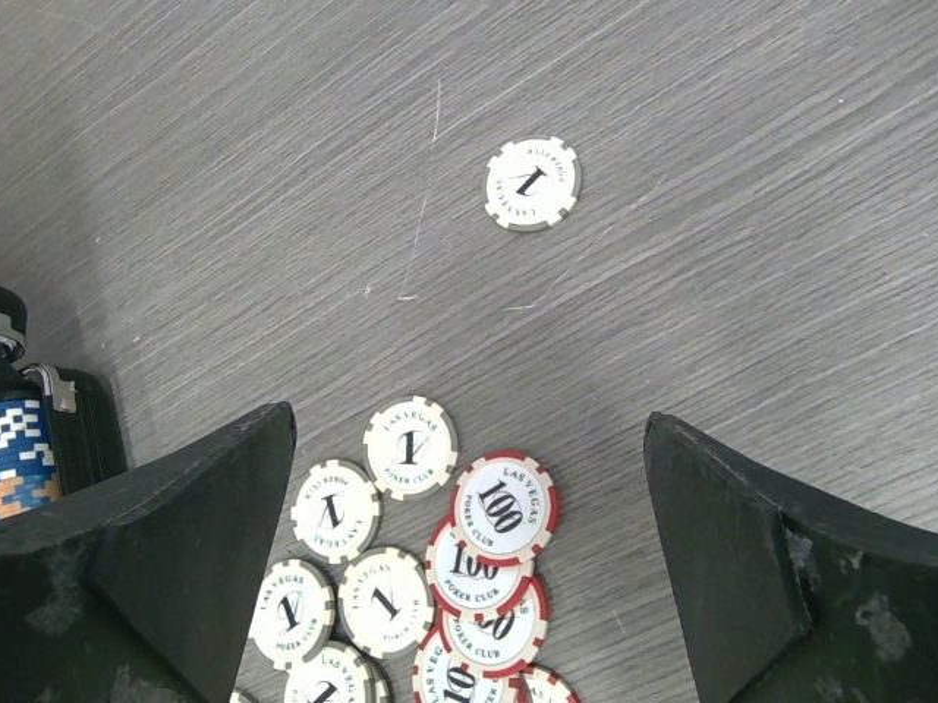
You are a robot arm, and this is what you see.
My fingers vs the white chip @ column 531, row 189: how far apart, left to right?
Options: 2.4 centimeters to the right | 2.4 centimeters to the left
2.4 centimeters to the right
what's the forward distance to the white chip @ column 531, row 189 from the fingertips along the gripper's axis
Options: 12.2 centimeters | 7.1 centimeters | 20.9 centimeters | 35.9 centimeters
12.2 centimeters
